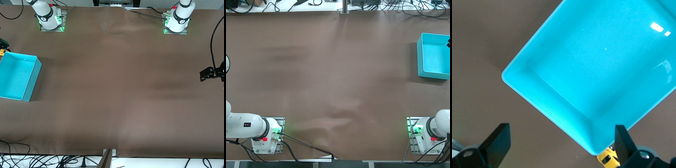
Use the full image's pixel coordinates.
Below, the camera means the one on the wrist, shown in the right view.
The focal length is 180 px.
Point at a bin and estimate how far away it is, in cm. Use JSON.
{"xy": [565, 122], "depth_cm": 35.2}
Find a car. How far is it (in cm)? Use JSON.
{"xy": [608, 158], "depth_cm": 43.1}
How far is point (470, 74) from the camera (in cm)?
43.1
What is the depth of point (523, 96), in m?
0.321
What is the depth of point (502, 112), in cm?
45.0
